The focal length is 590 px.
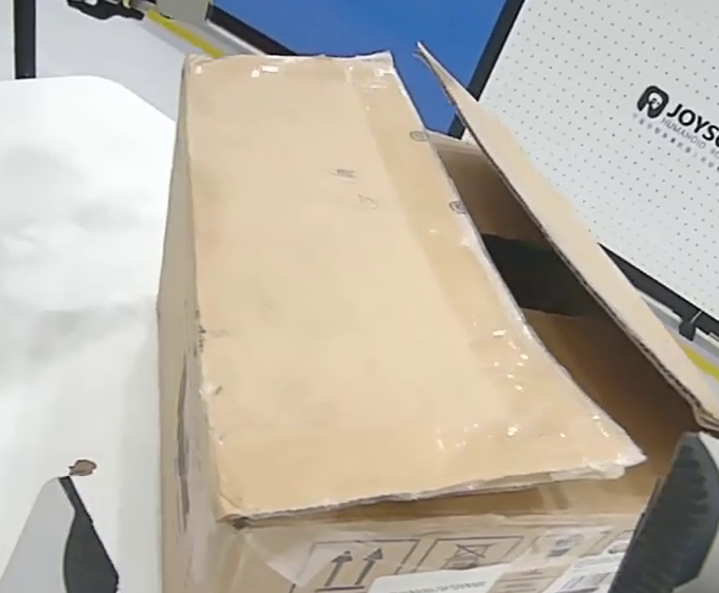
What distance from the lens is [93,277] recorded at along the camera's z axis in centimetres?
43.9

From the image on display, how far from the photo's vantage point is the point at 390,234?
0.790ft

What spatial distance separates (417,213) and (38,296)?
11.11 inches

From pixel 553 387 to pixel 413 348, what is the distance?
0.162 ft

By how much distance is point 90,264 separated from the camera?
44.9cm

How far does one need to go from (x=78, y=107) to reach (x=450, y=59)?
6.575ft

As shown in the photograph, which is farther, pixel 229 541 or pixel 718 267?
pixel 718 267

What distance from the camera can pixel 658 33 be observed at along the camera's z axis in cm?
206.8

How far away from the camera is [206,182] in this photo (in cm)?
25.2

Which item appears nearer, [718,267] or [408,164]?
[408,164]

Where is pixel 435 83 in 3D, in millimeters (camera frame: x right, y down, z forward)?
(283, -805, 2458)

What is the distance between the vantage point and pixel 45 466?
1.005ft

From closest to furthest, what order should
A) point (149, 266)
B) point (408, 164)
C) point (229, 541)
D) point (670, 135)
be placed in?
point (229, 541) → point (408, 164) → point (149, 266) → point (670, 135)

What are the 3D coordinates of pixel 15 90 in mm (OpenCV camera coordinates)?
(-329, -191, 613)

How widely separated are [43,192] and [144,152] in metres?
0.122

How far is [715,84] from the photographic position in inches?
80.02

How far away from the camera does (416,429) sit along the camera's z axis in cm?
17.0
